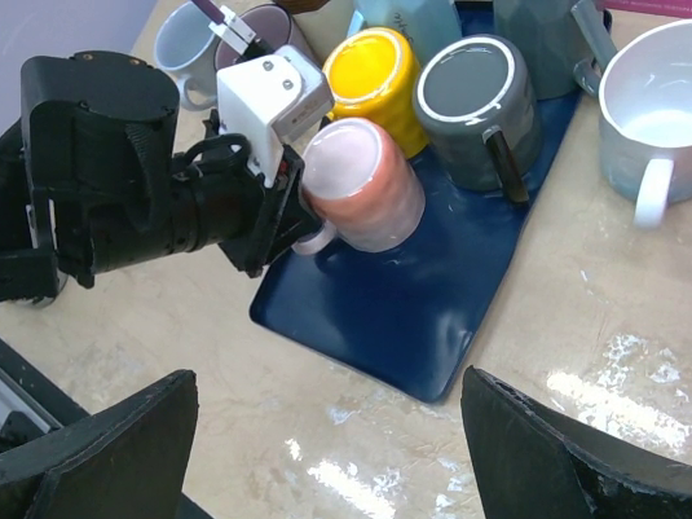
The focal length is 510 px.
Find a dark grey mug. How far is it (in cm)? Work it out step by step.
Location: (475, 106)
Opposite edges: (459, 40), (496, 188)
Size in pixels = √((496 − 459)² + (188 − 40)²) = 153 px
Real size ≈ 11.6 cm
Distance = focal length × real size / size in pixels = 510 × 11.6 / 153 = 38.7 cm
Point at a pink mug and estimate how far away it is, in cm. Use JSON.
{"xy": [361, 184], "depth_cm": 38.5}
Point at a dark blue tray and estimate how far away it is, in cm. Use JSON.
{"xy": [397, 313], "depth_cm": 43.9}
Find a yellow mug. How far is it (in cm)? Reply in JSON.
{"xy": [371, 70], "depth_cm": 41.3}
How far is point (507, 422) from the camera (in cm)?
10.8
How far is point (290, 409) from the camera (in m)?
0.462
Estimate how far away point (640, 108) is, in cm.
37.0
